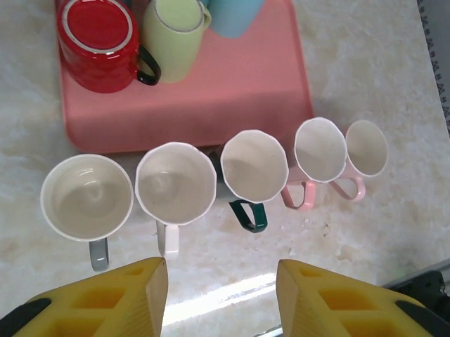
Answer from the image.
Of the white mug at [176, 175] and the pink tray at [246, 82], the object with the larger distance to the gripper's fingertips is the pink tray.
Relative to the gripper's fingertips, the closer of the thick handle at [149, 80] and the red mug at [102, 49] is the red mug.
